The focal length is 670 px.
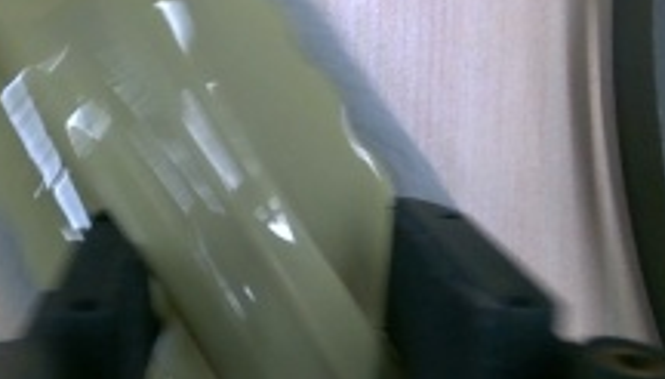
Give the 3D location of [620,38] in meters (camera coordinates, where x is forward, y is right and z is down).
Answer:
(0.156, 0.060, -0.032)

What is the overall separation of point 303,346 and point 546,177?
8.3cm

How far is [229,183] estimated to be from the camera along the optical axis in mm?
95

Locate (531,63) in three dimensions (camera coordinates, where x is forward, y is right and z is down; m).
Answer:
(0.157, 0.042, -0.027)

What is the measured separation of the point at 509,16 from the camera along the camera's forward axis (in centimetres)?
15.6

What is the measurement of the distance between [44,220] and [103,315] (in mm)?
43

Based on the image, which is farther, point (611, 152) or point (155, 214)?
point (611, 152)

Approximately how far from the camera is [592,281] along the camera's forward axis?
0.158 m

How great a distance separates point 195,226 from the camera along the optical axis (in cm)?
9.3

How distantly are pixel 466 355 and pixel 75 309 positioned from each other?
0.044 meters

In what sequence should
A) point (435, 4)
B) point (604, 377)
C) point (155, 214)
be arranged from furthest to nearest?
point (435, 4)
point (155, 214)
point (604, 377)

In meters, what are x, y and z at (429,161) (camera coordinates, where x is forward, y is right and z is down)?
(0.153, 0.020, -0.006)

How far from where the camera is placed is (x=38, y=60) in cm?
9.6

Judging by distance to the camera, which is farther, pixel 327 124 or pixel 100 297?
pixel 327 124

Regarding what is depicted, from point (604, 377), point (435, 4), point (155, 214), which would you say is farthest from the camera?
point (435, 4)

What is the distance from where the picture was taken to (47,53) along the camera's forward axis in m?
0.096

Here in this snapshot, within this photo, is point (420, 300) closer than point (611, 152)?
Yes

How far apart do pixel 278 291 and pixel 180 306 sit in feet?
0.047

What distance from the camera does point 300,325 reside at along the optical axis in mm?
94

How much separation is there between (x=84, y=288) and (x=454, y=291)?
4.3 centimetres

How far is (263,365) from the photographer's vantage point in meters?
0.094

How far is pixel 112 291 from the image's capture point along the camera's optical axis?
7.5cm
